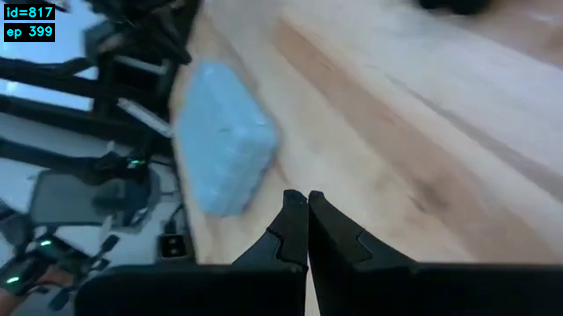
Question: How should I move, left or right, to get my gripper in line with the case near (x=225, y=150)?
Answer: Left.

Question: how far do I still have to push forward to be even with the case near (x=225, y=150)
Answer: 165 millimetres.

